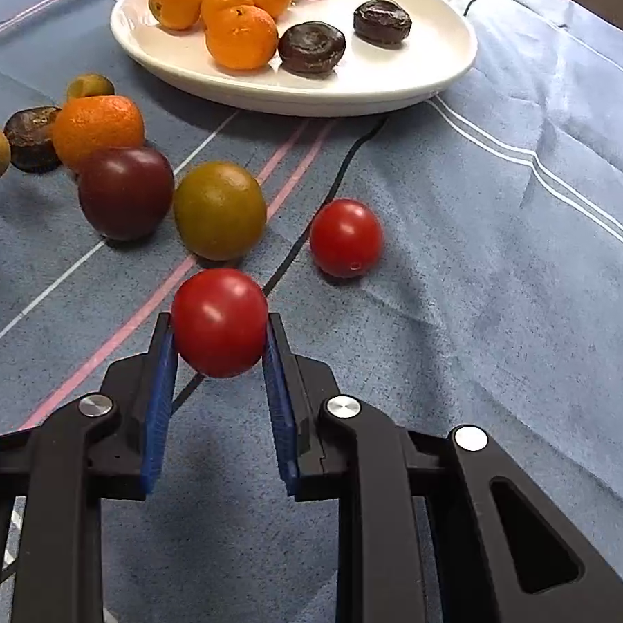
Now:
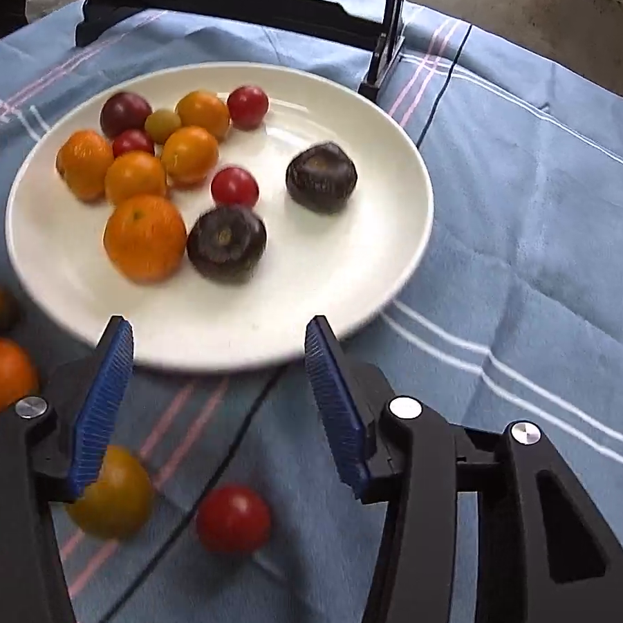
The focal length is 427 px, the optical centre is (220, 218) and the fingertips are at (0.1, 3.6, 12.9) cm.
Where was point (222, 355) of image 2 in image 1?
[326, 96]
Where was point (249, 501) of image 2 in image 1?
[362, 210]
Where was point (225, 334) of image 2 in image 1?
[322, 91]
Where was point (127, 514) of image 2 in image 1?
[245, 216]
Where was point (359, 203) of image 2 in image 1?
[415, 41]
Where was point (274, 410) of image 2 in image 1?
[369, 160]
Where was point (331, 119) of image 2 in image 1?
out of view
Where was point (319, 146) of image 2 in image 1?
[380, 0]
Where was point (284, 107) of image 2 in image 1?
out of view
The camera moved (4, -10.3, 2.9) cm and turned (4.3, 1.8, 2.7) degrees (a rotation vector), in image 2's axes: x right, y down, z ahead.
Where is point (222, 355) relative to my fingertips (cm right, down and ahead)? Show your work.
Match in image 1: (326, 96)
Lens distortion: small
Corrected for the turn = (326, 96) rotated by (-4.3, -1.8, -2.7) degrees = (305, 126)
Disparity in y = 126 - 355 = -229 px
Pixels from centre = 126 - 218 = -92 px
Depth = (focal length * move down - pixels from centre * move ahead) / disparity = (427 * (-10.3) - (-92) * 2.9) / (-229) = (-4398.1 - (-266.8)) / (-229) = -4131.3 / (-229) = 18.0 cm
Right of the camera: about 0.1 cm
Down from the camera: about 6.0 cm
From the fingertips = (right, down, depth) - fingertips = (0.1, 6.0, 18.0) - (0.1, 3.6, 12.9) = (0.0, 2.4, 5.1) cm
Would closing now pinch that exact spot? no
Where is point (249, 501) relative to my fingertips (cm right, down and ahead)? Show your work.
Match in image 1: (362, 210)
Lens distortion: too large to triangulate
Estimated depth: about 13.7 cm
Right of the camera: about 1.1 cm
Down from the camera: about 10.8 cm
From the fingertips = (right, down, depth) - fingertips = (1.1, 10.8, 13.7) - (0.1, 3.6, 12.9) = (1.0, 7.2, 0.8) cm
Would closing now pinch that exact spot? no
